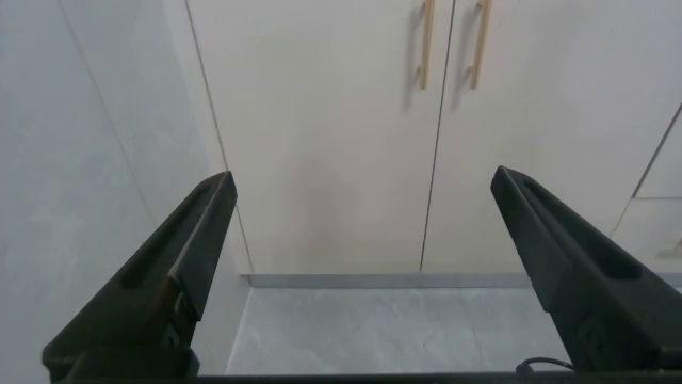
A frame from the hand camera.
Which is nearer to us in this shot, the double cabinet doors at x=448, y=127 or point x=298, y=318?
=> The double cabinet doors at x=448, y=127
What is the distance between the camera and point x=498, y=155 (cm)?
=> 65.5 cm
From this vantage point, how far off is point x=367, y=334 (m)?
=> 0.822 m
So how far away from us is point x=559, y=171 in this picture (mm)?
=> 674 mm
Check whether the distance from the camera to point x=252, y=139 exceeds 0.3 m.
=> Yes
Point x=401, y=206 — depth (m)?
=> 0.723 m
